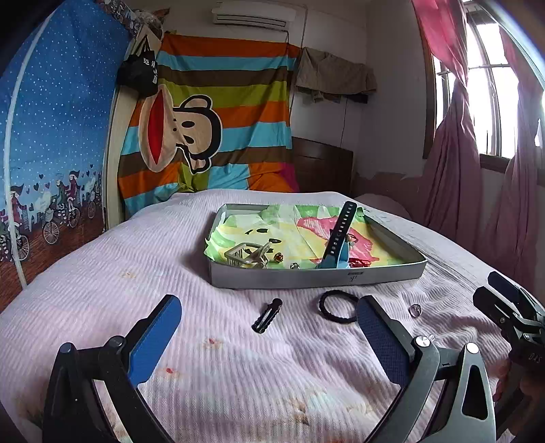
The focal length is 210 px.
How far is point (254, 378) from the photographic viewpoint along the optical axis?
0.400 ft

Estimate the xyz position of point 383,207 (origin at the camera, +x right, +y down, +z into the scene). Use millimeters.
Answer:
(728, -192, 1187)

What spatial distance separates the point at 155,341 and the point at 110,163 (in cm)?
143.9

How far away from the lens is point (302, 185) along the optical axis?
1792 mm

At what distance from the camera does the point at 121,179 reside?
112.9 cm

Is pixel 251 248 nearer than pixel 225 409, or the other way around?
pixel 225 409

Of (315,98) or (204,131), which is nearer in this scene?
(204,131)

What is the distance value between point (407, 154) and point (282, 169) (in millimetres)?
963

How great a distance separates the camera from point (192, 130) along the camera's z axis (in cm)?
135.5

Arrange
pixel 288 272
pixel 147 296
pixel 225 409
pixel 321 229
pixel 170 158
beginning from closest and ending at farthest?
1. pixel 225 409
2. pixel 147 296
3. pixel 288 272
4. pixel 321 229
5. pixel 170 158

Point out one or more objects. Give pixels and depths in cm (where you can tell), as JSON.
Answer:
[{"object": "blue watch strap", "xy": [337, 242], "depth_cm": 25.2}, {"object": "black hair tie", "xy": [337, 307]}, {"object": "striped monkey cloth", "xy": [211, 130], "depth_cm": 142.4}, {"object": "shallow grey tray", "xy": [317, 278], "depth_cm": 24.9}, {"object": "black hair clip", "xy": [267, 315], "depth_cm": 21.7}, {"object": "clear gem", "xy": [415, 309]}]

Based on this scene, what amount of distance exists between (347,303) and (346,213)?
11.5cm

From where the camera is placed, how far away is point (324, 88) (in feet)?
4.902

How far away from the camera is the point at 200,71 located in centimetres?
125.6

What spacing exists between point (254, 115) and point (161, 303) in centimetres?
171.6

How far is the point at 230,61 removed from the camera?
1302 millimetres

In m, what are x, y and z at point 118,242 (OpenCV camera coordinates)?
(-0.197, 0.006, 0.222)

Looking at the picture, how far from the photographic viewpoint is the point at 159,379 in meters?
0.097
